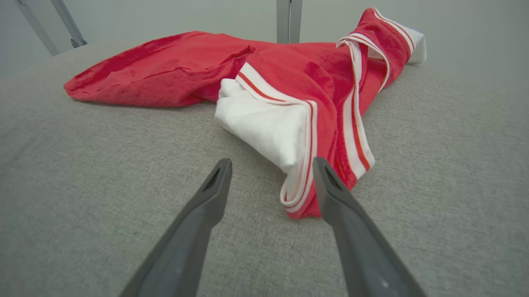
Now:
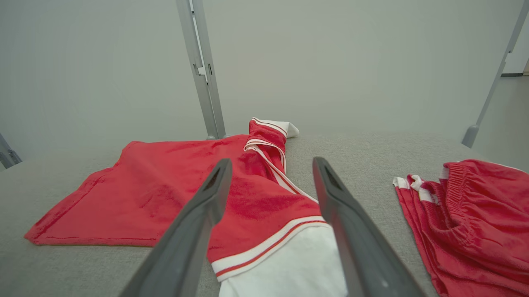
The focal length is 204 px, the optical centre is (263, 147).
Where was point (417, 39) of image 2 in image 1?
out of view
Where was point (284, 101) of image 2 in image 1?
[391, 18]
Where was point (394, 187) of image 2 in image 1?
out of view
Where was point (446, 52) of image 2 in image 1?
out of view
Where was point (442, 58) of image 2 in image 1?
out of view
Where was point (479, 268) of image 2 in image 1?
out of view
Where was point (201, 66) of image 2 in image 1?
out of view
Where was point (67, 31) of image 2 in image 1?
out of view
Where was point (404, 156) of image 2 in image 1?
out of view
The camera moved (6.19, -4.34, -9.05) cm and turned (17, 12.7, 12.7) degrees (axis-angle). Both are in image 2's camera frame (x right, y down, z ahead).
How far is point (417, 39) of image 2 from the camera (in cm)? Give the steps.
Same point in image 1: out of view, so can't triangulate
Estimated depth: about 61.1 cm
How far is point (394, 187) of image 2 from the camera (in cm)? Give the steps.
Same point in image 1: out of view, so can't triangulate
Estimated depth: about 28.7 cm
